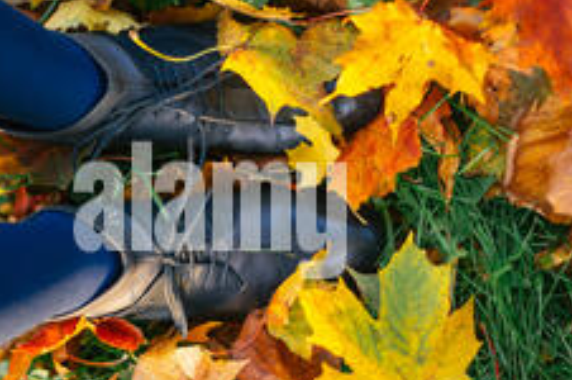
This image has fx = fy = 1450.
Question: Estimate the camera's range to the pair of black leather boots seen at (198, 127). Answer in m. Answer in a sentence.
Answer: Relative to the camera, the pair of black leather boots seen at (198, 127) sits at a depth of 0.955 m.

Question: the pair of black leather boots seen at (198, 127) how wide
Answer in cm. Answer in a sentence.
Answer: Width-wise, the pair of black leather boots seen at (198, 127) comes in at 18.9 cm.

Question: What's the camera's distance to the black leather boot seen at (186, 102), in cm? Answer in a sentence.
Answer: The distance from the camera to the black leather boot seen at (186, 102) is 94.9 cm.

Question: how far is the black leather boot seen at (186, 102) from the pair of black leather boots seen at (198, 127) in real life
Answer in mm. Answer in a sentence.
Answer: The vector from the pair of black leather boots seen at (198, 127) to the black leather boot seen at (186, 102) has a length of 19 mm.

